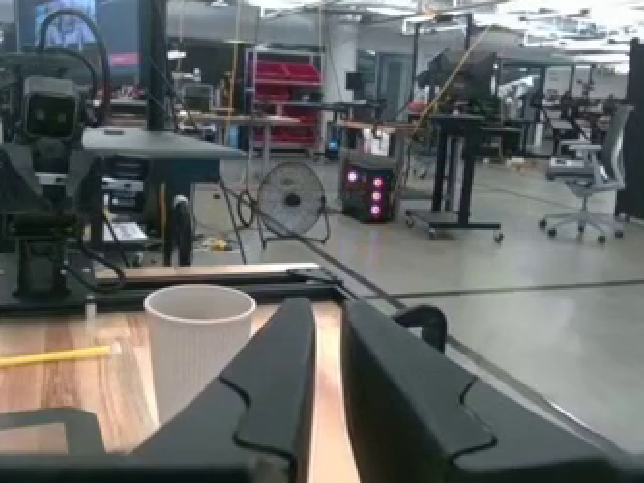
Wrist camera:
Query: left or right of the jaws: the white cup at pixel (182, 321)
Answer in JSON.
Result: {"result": "left"}
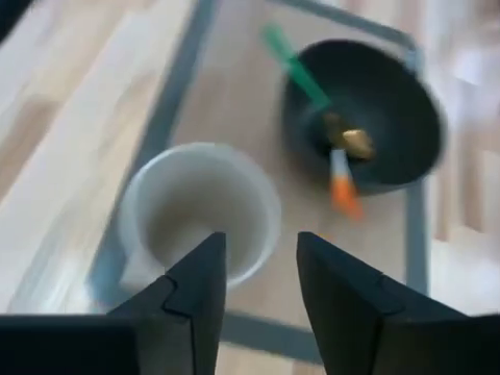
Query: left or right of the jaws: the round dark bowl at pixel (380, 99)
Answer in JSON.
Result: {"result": "right"}
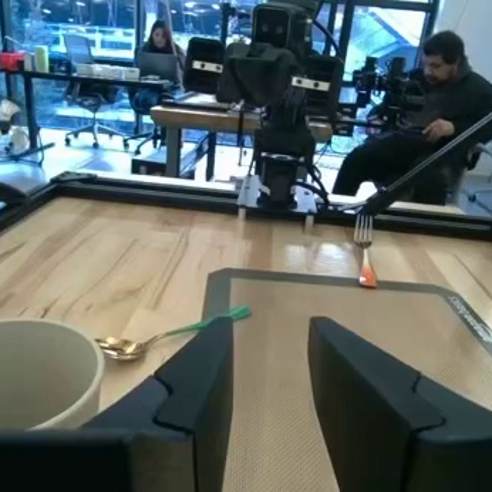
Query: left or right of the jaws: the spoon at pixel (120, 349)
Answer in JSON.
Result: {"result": "left"}
